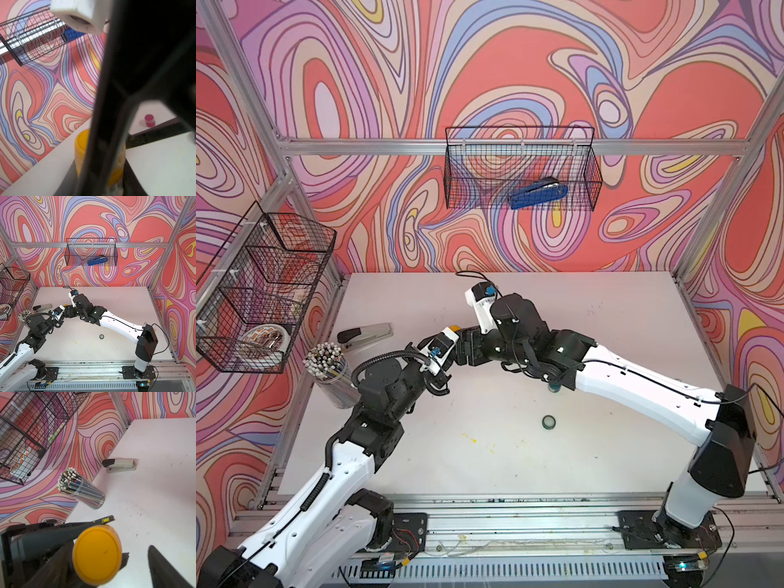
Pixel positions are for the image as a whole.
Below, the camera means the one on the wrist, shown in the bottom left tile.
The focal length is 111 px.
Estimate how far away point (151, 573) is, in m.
0.090
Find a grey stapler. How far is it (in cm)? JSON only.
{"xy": [119, 464], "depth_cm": 47.2}
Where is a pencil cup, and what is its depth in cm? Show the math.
Position in the image: (81, 491)
Edge pixels: (60, 474), (100, 507)
Size in the image = sqrt((100 - 60)^2 + (507 - 474)^2) = 52 px
True size ≈ 19.8 cm
Distance from the camera = focal length * true size / size in the image = 111 * 19.8 / 52 = 42.3 cm
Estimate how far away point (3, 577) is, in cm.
9.8
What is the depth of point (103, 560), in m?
0.070
